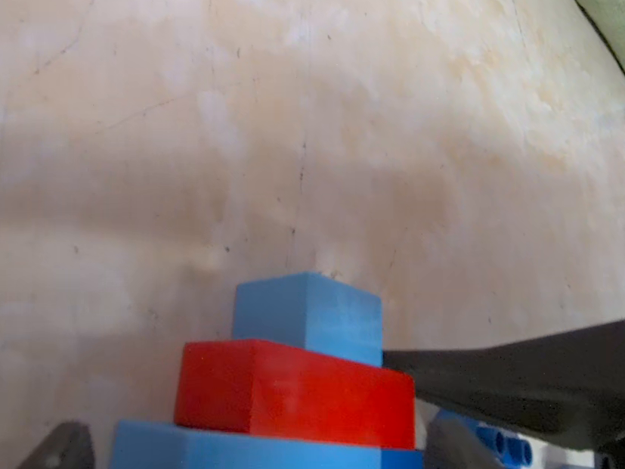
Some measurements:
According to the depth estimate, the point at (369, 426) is 146mm from the camera.
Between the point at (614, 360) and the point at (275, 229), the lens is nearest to the point at (614, 360).
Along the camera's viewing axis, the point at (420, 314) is 231mm out.
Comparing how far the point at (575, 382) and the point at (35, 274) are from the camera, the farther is the point at (575, 382).
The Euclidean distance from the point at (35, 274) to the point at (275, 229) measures 80mm.
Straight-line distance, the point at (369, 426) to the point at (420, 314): 92mm.
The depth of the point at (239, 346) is 125mm.
